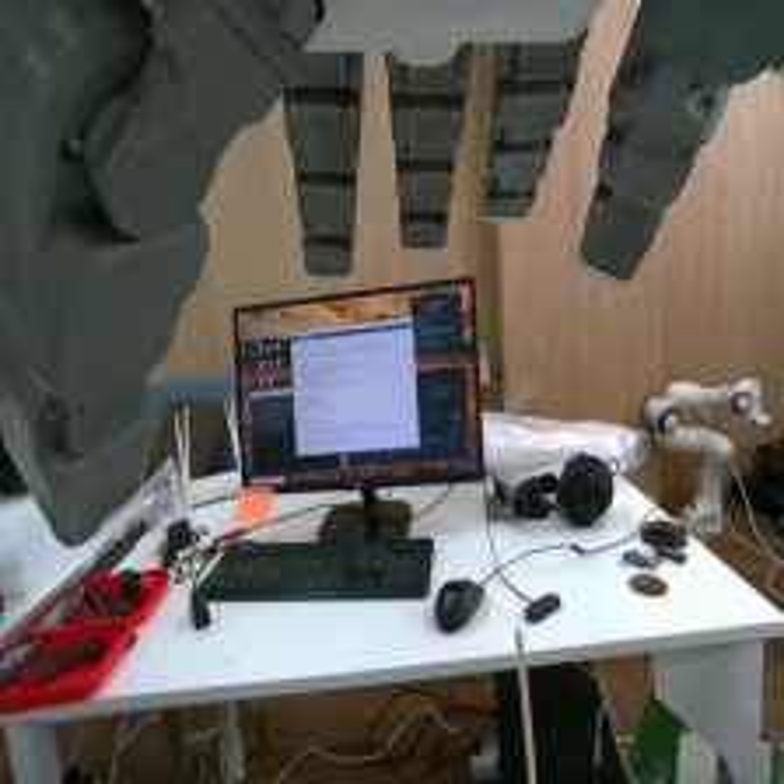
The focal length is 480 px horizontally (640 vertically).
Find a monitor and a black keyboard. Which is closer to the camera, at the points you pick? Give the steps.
Monitor: pixel (369, 393), depth ≈ 102.1 cm
Black keyboard: pixel (386, 568), depth ≈ 87.9 cm
Compare the depths: 87.9 < 102.1
Closer: black keyboard
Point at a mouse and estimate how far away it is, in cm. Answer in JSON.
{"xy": [460, 603], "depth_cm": 73.9}
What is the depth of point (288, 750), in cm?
157.9
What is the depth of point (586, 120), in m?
2.365
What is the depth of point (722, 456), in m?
2.328
